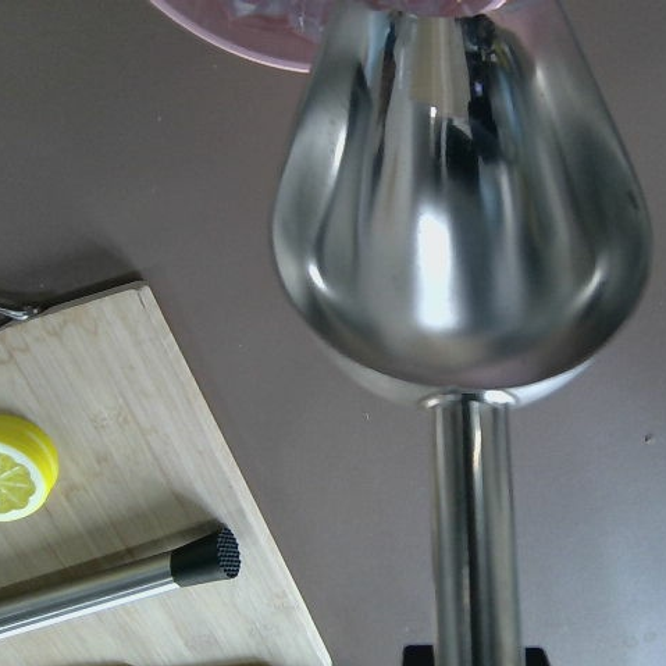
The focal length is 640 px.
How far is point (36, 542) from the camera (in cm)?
41.6
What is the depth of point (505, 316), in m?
0.126
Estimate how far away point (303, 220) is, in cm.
14.2
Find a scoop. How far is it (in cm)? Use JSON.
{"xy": [462, 235], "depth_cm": 12.8}
